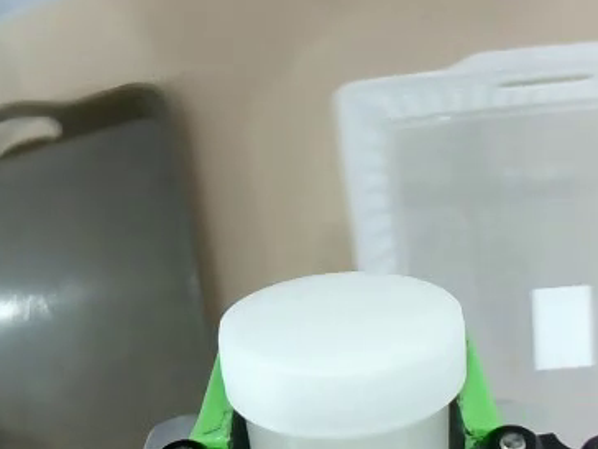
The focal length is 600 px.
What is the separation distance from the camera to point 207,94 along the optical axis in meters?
0.389

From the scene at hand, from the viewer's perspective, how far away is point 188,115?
0.393 m

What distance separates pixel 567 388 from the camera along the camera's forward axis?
0.338 m

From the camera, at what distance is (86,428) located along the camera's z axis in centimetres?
42.8

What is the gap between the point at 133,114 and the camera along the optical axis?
0.395 m

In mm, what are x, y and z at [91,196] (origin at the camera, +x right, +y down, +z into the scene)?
(-150, -20, 413)

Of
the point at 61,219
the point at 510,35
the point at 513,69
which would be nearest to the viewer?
the point at 513,69

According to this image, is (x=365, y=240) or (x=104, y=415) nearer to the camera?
(x=365, y=240)

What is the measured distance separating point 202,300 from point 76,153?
0.145 m

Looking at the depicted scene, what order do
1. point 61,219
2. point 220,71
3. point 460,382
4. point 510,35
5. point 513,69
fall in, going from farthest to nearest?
1. point 61,219
2. point 220,71
3. point 510,35
4. point 513,69
5. point 460,382

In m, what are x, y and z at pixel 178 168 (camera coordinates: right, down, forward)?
(-0.081, -0.037, 0.393)

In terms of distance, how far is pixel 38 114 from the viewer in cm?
39.1

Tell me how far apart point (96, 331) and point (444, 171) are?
10.65 inches

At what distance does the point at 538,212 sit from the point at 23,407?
419 millimetres

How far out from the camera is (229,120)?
1.265ft

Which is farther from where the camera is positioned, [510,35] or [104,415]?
[104,415]

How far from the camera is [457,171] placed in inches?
13.76

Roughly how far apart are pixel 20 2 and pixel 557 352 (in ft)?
5.297

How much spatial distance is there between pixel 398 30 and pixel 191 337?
0.243 metres

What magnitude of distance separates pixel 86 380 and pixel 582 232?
1.196 feet

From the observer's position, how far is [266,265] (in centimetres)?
38.4

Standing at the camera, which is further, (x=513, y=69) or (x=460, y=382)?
(x=513, y=69)

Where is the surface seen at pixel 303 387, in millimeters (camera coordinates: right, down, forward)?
(1, 31, 109)
